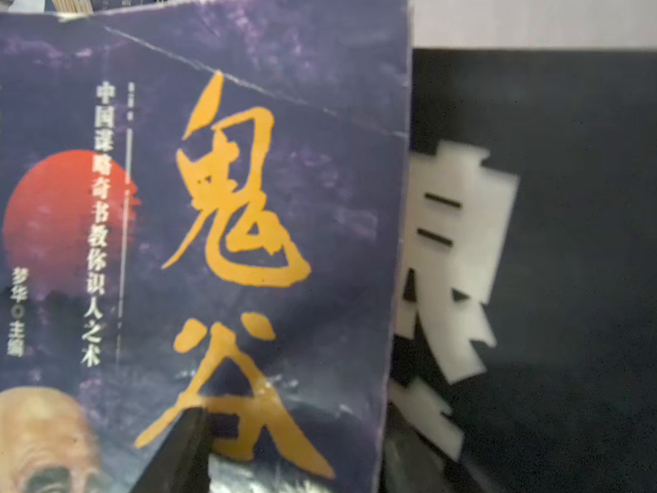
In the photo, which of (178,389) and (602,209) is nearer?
(602,209)

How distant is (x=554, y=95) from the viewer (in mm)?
67

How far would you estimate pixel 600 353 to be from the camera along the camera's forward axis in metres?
0.068

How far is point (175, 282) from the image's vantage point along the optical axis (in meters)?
0.090

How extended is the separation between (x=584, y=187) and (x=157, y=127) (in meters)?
0.082

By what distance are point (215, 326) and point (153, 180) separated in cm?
3.4

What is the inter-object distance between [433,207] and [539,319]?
25 millimetres

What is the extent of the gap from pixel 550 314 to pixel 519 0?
66mm

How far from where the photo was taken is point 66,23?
0.086 m

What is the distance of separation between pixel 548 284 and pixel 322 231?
0.040m

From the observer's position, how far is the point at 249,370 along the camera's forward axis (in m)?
0.090

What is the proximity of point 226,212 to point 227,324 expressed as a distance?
2.3cm

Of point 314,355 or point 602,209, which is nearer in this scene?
point 602,209

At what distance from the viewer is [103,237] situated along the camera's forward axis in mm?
91

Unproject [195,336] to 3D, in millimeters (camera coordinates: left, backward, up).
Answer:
(30, -91, -18)

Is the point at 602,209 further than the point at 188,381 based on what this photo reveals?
No

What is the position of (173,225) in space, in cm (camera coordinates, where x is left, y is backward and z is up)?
(3.5, -8.9, 0.5)

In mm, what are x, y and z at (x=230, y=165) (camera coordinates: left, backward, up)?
(22, -85, 17)

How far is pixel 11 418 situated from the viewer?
0.096 m

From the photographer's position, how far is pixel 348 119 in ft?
0.262

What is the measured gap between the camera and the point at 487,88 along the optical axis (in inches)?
2.93
